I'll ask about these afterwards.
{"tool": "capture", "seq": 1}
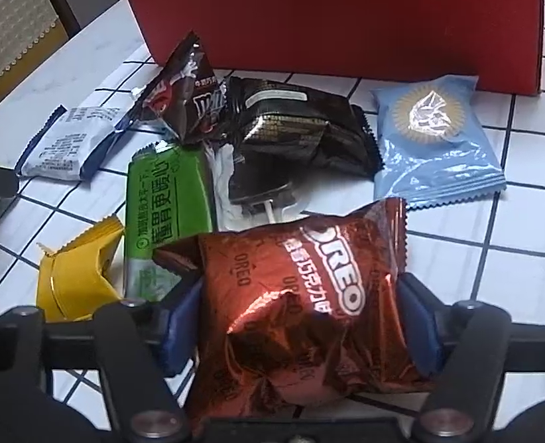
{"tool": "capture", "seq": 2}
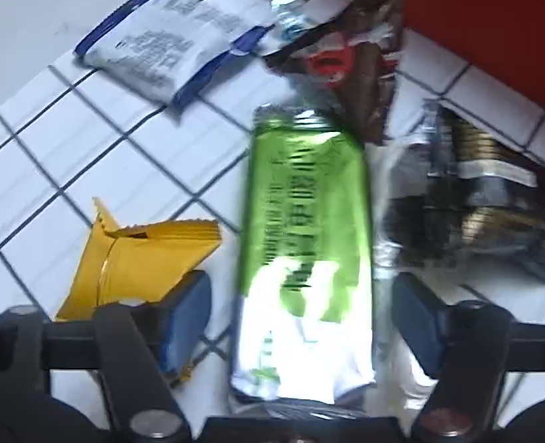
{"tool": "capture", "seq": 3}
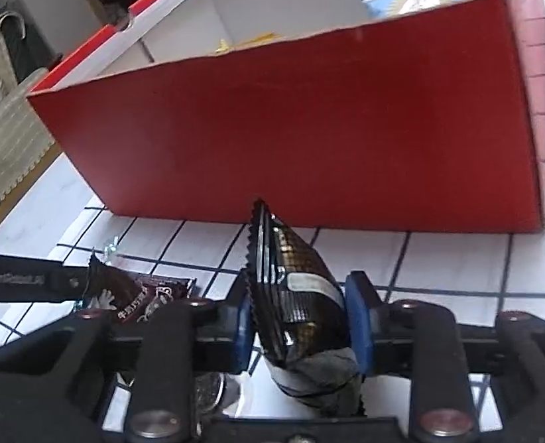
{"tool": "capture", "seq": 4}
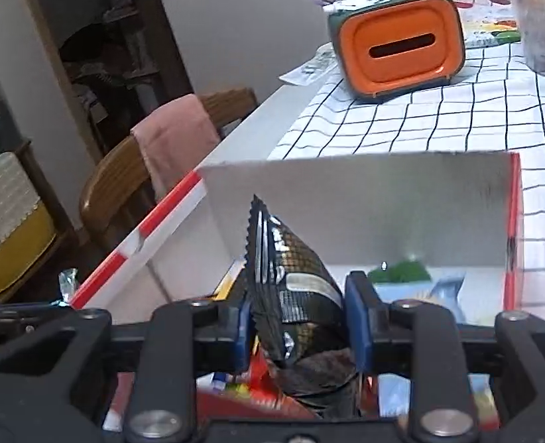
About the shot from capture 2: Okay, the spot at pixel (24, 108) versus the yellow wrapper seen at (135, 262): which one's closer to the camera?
the yellow wrapper seen at (135, 262)
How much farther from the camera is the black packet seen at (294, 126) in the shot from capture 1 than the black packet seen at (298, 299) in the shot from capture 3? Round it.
9 cm
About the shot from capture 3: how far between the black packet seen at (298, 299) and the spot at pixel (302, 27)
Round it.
roughly 32 cm
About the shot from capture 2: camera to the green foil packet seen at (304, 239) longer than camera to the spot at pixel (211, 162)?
no
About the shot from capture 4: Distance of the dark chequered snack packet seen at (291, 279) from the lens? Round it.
roughly 13 cm
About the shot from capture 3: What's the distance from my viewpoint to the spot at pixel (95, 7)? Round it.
roughly 204 cm
